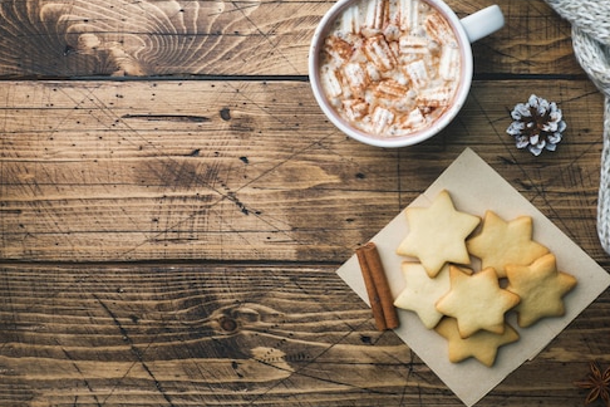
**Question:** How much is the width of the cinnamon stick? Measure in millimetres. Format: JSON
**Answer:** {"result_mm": 14}

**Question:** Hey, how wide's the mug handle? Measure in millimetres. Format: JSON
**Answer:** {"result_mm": 15}

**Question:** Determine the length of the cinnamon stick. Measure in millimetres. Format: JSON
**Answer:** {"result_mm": 55}

